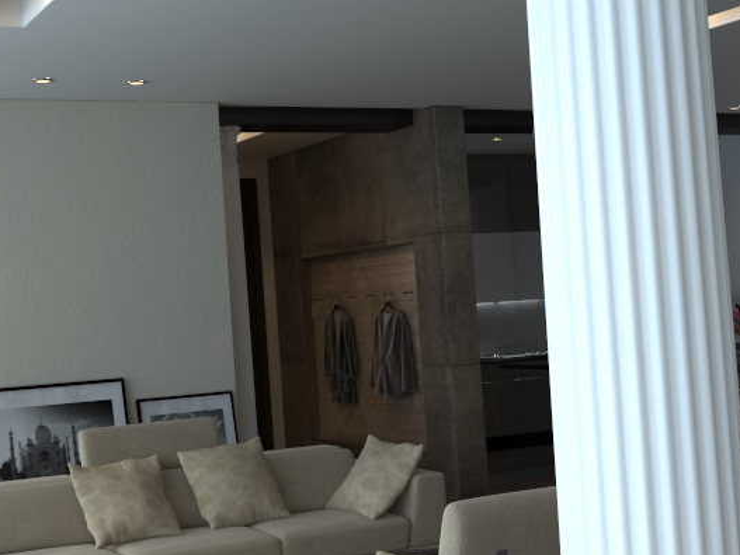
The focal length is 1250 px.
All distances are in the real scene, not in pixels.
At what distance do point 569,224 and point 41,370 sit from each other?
715cm

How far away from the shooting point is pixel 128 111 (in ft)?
27.2

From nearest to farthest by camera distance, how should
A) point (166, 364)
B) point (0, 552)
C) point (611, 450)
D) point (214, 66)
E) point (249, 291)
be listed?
point (611, 450)
point (0, 552)
point (214, 66)
point (166, 364)
point (249, 291)

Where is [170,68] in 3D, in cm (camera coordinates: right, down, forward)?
(-119, -125, 734)

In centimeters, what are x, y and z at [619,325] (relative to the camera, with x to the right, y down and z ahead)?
(22, 4, 113)

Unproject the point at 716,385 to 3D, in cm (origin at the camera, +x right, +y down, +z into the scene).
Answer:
(31, 10, 114)

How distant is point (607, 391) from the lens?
1134 millimetres

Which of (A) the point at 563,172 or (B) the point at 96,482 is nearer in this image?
(A) the point at 563,172

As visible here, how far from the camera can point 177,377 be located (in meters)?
8.37

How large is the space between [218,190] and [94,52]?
201cm

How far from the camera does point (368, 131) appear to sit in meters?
9.93

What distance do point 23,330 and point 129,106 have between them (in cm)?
168

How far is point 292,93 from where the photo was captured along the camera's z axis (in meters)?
8.53

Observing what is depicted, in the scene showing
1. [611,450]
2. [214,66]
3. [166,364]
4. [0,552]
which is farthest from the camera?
[166,364]

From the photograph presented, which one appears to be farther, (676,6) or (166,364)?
(166,364)

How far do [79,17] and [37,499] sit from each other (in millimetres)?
2441

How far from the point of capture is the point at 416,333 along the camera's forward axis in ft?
33.1

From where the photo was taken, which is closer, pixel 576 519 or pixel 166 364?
pixel 576 519

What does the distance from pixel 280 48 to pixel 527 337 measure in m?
7.24

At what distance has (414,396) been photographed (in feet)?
33.3

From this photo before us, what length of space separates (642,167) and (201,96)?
745cm

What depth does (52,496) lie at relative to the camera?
6311 millimetres

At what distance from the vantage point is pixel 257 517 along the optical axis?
6.63m
